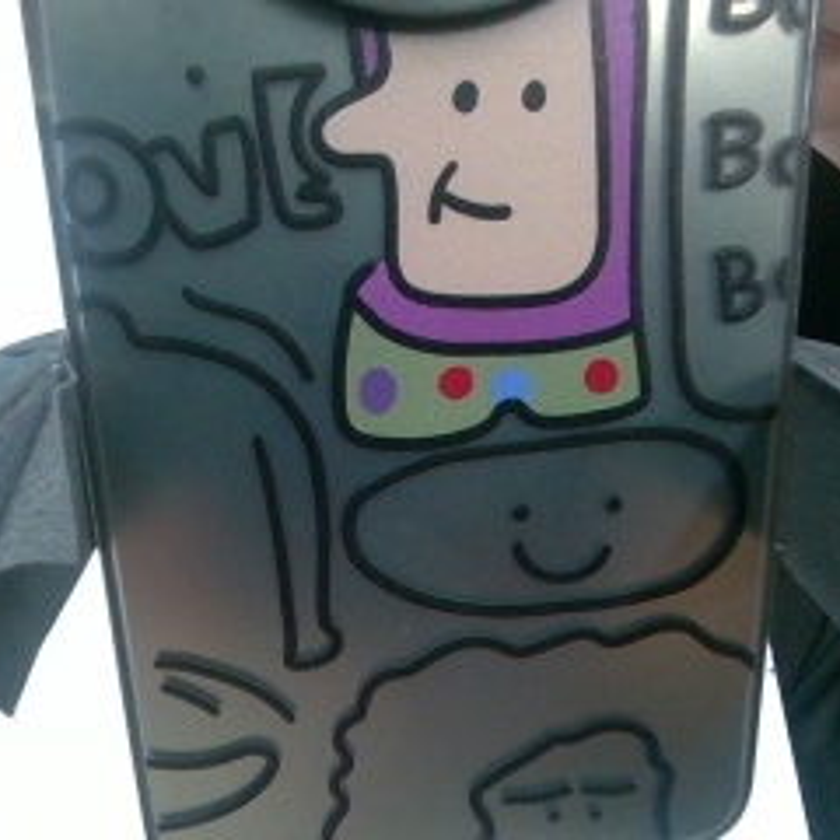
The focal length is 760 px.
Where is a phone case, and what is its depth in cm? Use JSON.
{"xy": [425, 215], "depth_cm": 7.2}
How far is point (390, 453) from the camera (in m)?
0.077
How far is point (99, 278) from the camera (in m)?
0.072
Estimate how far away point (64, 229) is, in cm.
7.1
